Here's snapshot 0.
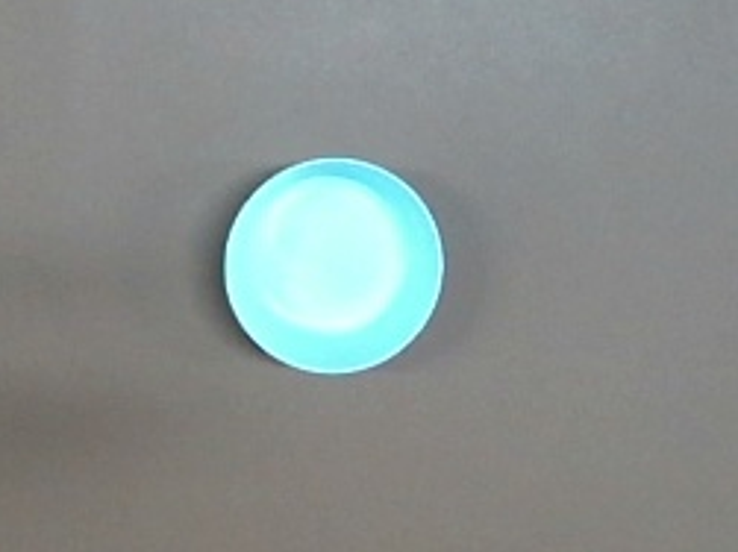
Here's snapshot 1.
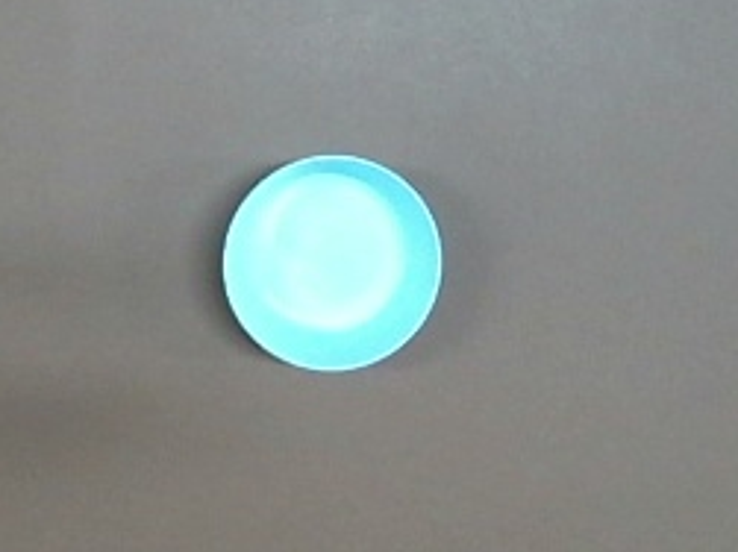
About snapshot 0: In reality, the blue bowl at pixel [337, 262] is 12.4 cm wide.
